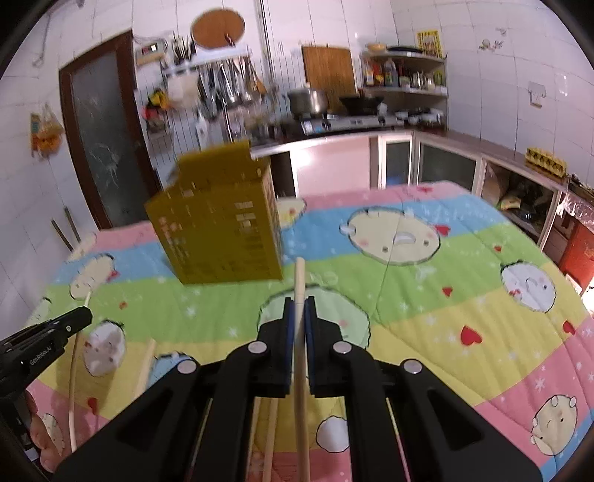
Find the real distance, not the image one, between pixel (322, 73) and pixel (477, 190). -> 1.36 metres
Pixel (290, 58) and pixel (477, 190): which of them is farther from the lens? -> pixel (290, 58)
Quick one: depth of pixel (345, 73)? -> 1.44 metres
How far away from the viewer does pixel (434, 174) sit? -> 1.29 metres
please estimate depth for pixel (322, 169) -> 1.26 metres
